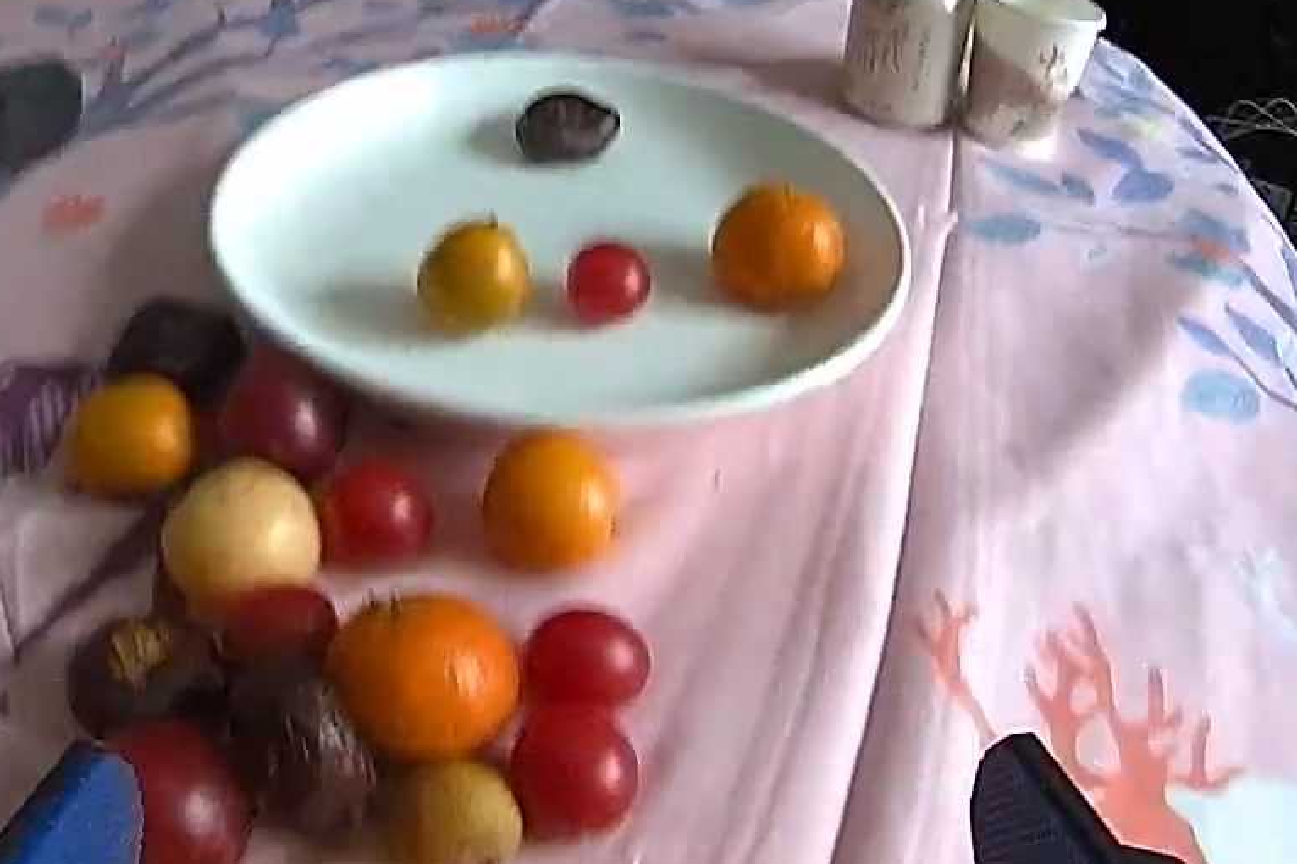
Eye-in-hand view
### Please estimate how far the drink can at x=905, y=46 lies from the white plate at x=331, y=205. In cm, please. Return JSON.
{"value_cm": 30.2}

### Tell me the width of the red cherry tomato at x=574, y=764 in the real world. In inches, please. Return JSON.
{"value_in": 1.2}

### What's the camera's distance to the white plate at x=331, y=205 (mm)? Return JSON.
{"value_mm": 406}

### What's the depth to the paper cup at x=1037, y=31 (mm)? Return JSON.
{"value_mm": 452}

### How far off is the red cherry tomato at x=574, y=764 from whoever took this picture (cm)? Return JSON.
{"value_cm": 22.2}

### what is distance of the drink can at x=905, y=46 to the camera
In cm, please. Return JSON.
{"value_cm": 48.7}

